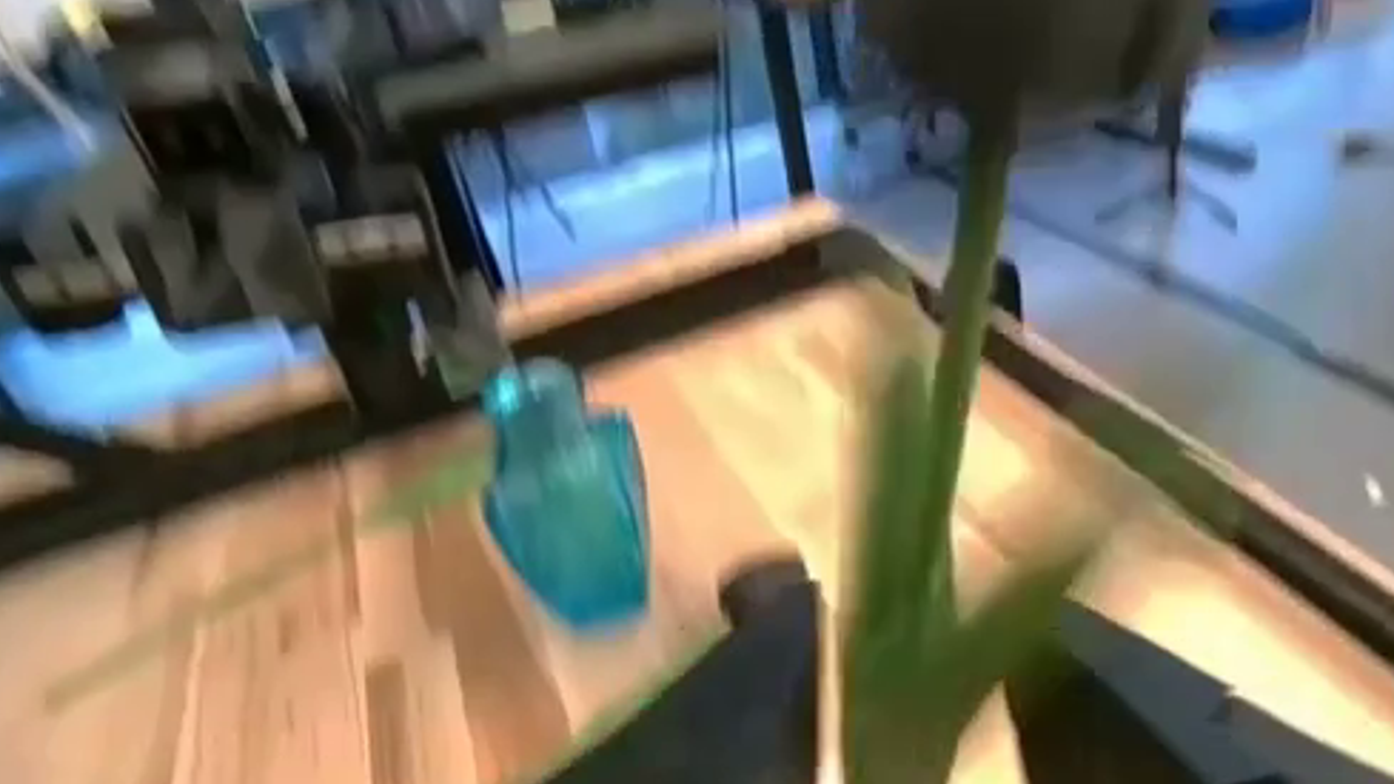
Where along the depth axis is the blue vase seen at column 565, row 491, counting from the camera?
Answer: 41.5 cm
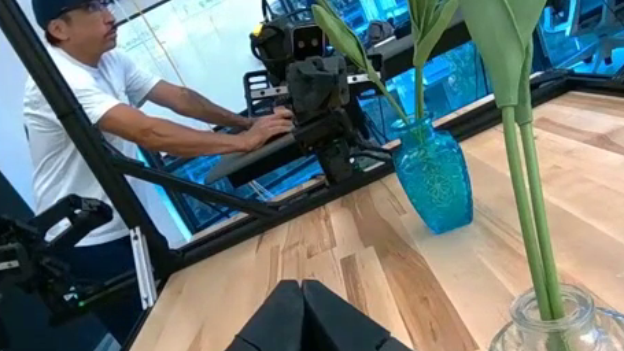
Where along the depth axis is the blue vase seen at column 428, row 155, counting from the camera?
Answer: 45.4 cm
